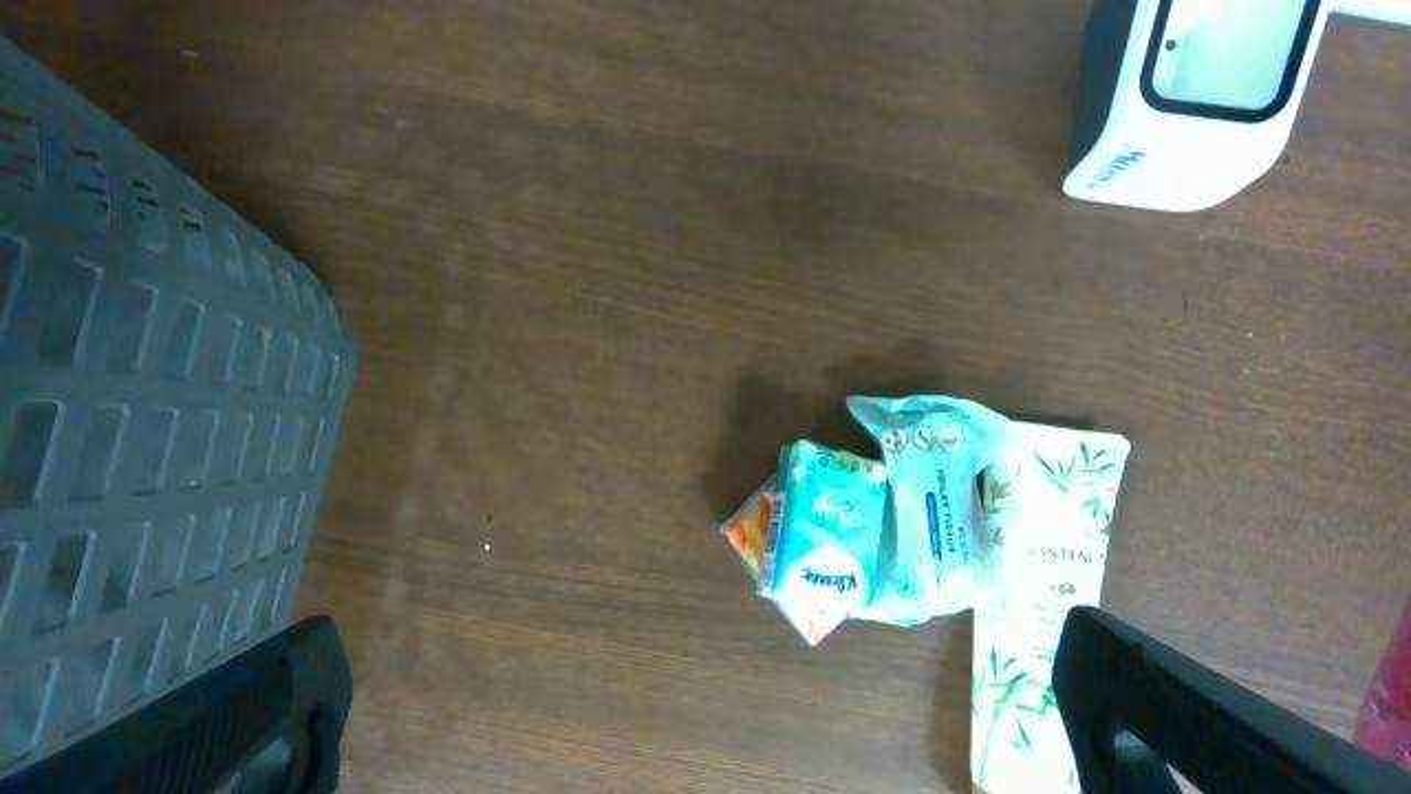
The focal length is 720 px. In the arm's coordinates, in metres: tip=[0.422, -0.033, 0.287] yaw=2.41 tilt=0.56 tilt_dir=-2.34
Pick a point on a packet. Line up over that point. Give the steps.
Packet: at (938, 433)
Where the gripper would land: (691, 518)
Gap right in the picture ≈ 0.122 m
Gap up in the picture ≈ 0.045 m
Picture right, in the arm's axes = (cos(yaw), sin(yaw)) = (cos(2.41), sin(2.41)) = (-0.744, 0.668)
Picture up, in the arm's axes = (-sin(yaw), cos(yaw)) = (-0.668, -0.744)
Move = gap right × picture right + gap up × picture up = 0.122 × (-0.744, 0.668) + 0.045 × (-0.668, -0.744) = (-0.121, 0.048) m
Target = tip + move = (0.422, -0.033) + (-0.121, 0.048) = (0.301, 0.015) m
Distance to move = √((-0.121)² + 0.048²) = 0.130 m
Lined up to begin with (within 0.02 m)? 0.130 ≥ 0.02, so no
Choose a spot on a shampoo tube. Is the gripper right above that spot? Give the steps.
Shampoo tube: at (1054, 473)
Where the gripper would land: (691, 518)
Gap right in the picture ≈ 0.189 m
Gap up in the picture ≈ 0.026 m
Picture right, in the arm's axes = (cos(yaw), sin(yaw)) = (cos(2.41), sin(2.41)) = (-0.744, 0.668)
Picture up, in the arm's axes = (-sin(yaw), cos(yaw)) = (-0.668, -0.744)
Move = gap right × picture right + gap up × picture up = 0.189 × (-0.744, 0.668) + 0.026 × (-0.668, -0.744) = (-0.158, 0.107) m
Target = tip + move = (0.422, -0.033) + (-0.158, 0.107) = (0.264, 0.074) m
Distance to move = √((-0.158)² + 0.107²) = 0.191 m
Lined up (within 0.02 m)? 0.191 ≥ 0.02, so no
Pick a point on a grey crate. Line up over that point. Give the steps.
Grey crate: at (179, 353)
Where the gripper would land: (691, 518)
Gap right in the picture ≈ -0.167 m
Gap up in the picture ≈ 0.061 m
Picture right, in the arm's axes = (cos(yaw), sin(yaw)) = (cos(2.41), sin(2.41)) = (-0.744, 0.668)
Picture up, in the arm's axes = (-sin(yaw), cos(yaw)) = (-0.668, -0.744)
Move = gap right × picture right + gap up × picture up = -0.167 × (-0.744, 0.668) + 0.061 × (-0.668, -0.744) = (0.084, -0.157) m
Target = tip + move = (0.422, -0.033) + (0.084, -0.157) = (0.506, -0.190) m
Distance to move = √(0.084² + (-0.157)²) = 0.178 m
Lined up to begin with (within 0.02 m)? 0.178 ≥ 0.02, so no
